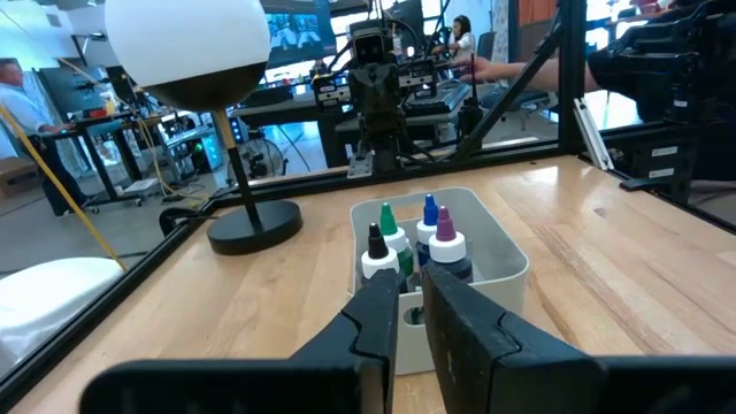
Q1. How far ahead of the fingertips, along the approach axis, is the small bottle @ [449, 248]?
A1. The forward offset of the small bottle @ [449, 248] from the gripper's fingertips along the approach axis is 6.2 inches.

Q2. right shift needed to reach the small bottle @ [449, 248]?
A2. Yes

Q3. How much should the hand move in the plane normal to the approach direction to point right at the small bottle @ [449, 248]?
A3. The sideways and vertical offset from the gripper's axis to the small bottle @ [449, 248] is 1.9 inches right and 2.6 inches down.

